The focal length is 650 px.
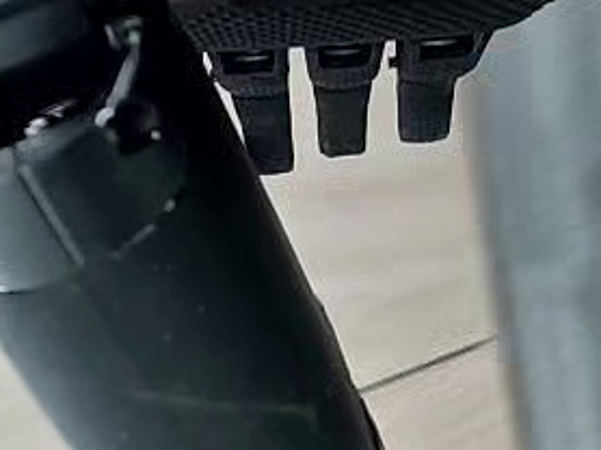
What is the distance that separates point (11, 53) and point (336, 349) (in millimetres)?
43

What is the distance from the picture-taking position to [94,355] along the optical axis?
5.5cm

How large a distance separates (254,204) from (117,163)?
0.57 inches

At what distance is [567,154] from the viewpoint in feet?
2.160

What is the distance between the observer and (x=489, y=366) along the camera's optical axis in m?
0.693

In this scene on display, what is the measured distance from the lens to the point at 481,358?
2.250 ft

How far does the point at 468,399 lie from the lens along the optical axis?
66.2cm

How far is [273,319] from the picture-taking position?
0.060 metres

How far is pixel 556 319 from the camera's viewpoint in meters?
0.678

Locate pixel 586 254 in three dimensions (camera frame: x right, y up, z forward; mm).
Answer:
(274, -28, 653)

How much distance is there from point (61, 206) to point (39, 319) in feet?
0.036

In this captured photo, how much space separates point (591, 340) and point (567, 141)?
19.4cm

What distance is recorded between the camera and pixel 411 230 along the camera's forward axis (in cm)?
62.9

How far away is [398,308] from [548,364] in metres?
0.191

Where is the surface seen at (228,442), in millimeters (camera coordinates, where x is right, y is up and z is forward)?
(-7, -21, 62)

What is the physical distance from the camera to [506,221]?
0.706 metres

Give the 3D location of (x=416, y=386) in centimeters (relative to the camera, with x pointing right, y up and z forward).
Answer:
(10.4, -14.7, 61.0)

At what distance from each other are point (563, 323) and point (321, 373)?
66.5cm
